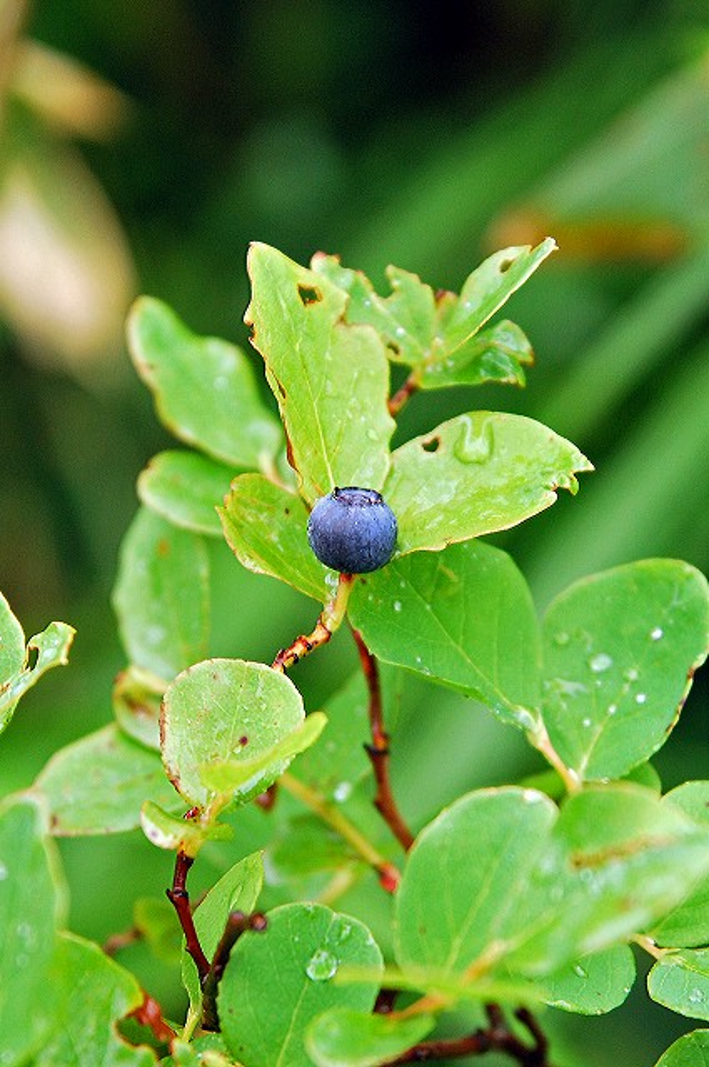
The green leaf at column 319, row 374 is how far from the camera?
approximately 162 mm
